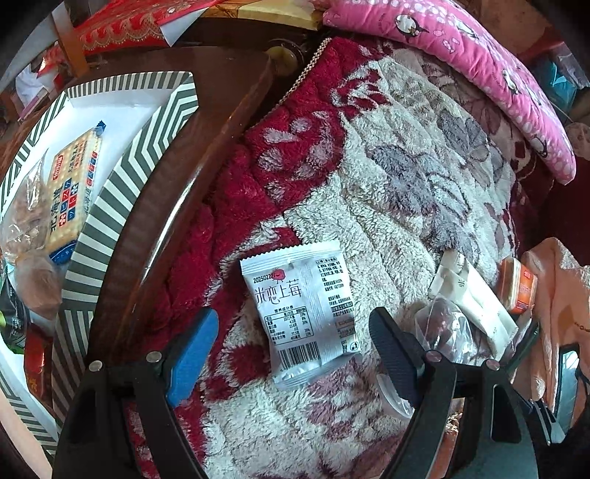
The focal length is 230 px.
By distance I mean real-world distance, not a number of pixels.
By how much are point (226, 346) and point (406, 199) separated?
16.3 cm

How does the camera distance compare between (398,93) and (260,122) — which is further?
(398,93)

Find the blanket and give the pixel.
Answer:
(387,206)

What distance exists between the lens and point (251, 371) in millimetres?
125

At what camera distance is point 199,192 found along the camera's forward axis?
151 millimetres

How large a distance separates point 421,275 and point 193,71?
0.30 metres

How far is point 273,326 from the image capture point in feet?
0.38

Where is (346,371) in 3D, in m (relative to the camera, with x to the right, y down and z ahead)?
(0.034, 0.081, 0.130)

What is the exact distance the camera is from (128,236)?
12.2cm

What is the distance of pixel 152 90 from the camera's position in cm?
13.3

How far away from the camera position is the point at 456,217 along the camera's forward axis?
0.585ft

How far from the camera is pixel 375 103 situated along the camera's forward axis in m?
0.20

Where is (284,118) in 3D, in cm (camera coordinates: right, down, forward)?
(-0.9, -12.6, 19.5)

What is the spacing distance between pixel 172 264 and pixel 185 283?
0.69 inches

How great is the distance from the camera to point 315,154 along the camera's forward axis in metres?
0.16

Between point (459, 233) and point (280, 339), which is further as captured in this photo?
point (459, 233)

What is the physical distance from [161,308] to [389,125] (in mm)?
268

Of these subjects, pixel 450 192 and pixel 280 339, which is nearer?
pixel 280 339

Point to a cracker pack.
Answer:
(70, 195)
